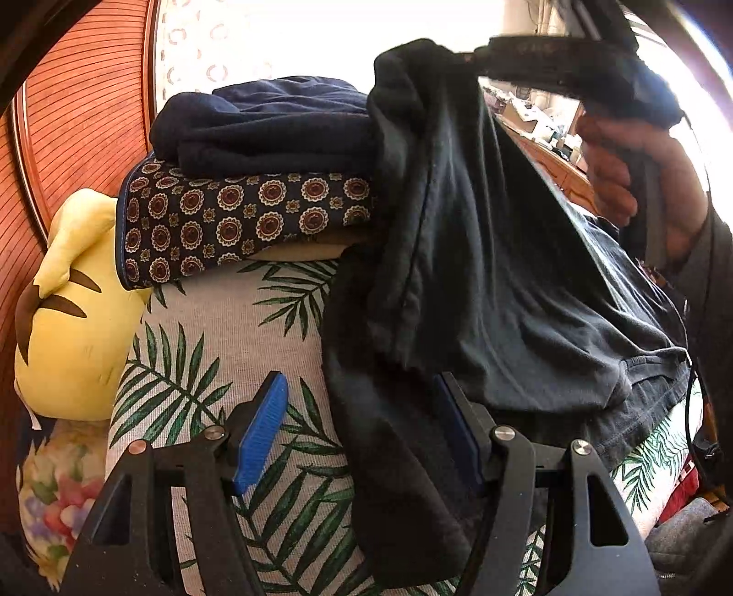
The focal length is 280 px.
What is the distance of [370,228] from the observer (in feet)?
0.51

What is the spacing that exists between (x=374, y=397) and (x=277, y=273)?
9.2 cm

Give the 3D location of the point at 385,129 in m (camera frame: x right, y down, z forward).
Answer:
(0.013, -0.090, 0.121)

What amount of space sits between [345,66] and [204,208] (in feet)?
6.50

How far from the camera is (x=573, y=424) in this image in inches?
4.71

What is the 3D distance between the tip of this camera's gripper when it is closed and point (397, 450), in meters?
0.04

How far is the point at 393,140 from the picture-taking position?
0.401ft

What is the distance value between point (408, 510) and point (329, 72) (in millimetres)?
2097

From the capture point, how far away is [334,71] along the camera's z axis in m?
1.38

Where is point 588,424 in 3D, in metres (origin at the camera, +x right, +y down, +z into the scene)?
(0.139, 0.070, 0.119)

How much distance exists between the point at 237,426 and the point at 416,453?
0.07m

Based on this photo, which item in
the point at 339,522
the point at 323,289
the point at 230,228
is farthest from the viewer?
the point at 323,289

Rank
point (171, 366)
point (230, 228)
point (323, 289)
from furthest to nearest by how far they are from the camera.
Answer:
1. point (323, 289)
2. point (230, 228)
3. point (171, 366)

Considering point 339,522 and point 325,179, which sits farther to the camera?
point 325,179

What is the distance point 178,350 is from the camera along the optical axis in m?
0.12

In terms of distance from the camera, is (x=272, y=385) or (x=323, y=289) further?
(x=323, y=289)

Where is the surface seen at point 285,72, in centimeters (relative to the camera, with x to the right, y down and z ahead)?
(-48.3, -153.2, 130.3)

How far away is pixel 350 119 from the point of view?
4.99 inches

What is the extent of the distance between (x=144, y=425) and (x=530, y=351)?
20.5 centimetres

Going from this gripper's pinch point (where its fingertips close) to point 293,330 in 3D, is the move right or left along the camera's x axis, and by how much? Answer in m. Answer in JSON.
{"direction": "left", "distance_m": 0.033}

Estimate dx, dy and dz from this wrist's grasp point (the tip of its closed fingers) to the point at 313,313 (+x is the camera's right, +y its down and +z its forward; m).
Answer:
(-0.024, -0.033, 0.018)

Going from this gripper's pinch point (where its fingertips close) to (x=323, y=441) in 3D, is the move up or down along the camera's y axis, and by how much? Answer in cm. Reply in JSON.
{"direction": "down", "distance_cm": 2.0}

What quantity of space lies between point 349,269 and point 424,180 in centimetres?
6.8

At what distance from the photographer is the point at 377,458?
10.0cm

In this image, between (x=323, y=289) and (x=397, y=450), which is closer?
(x=397, y=450)

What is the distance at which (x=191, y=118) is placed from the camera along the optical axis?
109 millimetres

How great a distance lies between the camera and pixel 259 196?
0.439 feet
